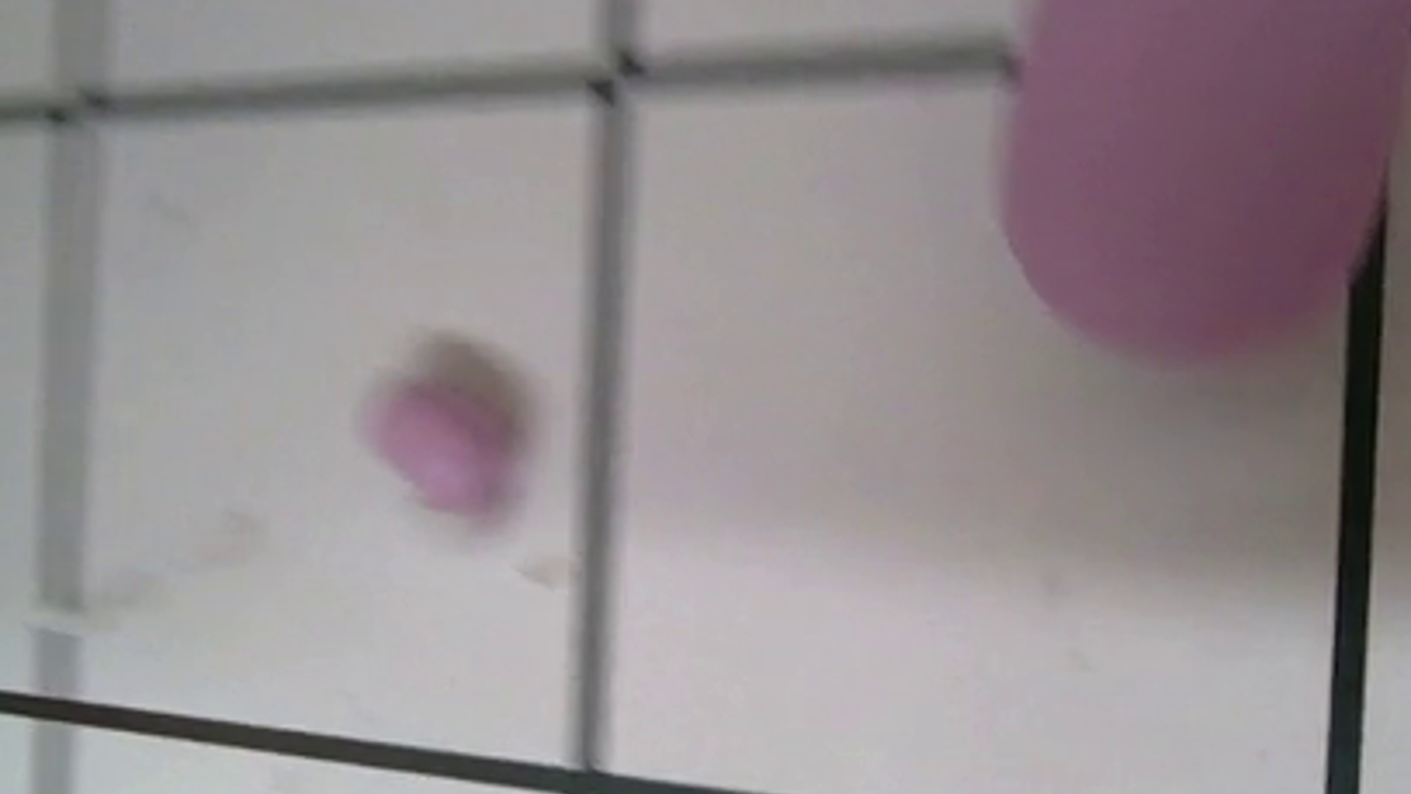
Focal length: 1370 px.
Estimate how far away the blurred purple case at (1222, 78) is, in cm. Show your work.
True span: about 4.1 cm
Opposite edges: (1025, 40), (1403, 114)
Span in the image = sqrt((1403 - 1025)^2 + (114 - 40)^2) = 385 px
Distance = focal length * true span / span in the image = 1370 * 4.1 / 385 = 14.6 cm
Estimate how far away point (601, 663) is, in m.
0.19
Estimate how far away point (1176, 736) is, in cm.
16.7
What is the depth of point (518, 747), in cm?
19.8
